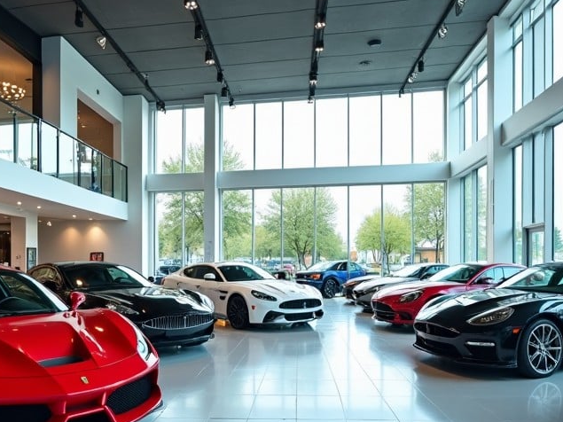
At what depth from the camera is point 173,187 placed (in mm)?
18686

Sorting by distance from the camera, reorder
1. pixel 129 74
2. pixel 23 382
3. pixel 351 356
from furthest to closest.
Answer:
pixel 129 74, pixel 351 356, pixel 23 382

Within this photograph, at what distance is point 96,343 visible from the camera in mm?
3075

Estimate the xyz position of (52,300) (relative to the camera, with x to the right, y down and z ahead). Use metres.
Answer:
(-1.88, 0.75, 3.79)

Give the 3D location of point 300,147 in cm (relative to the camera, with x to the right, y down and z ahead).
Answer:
(76, -255, 1922)

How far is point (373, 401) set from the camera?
13.2 feet

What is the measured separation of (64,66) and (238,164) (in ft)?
24.6

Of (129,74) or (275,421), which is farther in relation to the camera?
(129,74)

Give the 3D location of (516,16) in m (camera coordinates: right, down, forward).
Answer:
(6.51, -5.36, 13.21)

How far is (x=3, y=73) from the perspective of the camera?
14.9m

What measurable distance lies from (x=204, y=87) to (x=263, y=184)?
4313mm

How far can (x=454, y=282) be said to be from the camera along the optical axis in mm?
8358

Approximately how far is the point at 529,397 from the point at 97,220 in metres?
15.9

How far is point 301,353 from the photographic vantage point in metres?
6.09

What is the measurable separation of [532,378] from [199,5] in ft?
36.2

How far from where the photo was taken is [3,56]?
44.6ft

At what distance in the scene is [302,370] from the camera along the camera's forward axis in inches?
203

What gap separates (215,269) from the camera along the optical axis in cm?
892

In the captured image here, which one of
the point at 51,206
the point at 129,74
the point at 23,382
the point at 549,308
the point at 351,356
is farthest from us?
the point at 129,74

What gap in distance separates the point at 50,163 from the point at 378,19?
9.34m

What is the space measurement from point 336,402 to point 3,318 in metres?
2.71

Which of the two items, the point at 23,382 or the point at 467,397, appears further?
the point at 467,397

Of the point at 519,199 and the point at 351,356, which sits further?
the point at 519,199
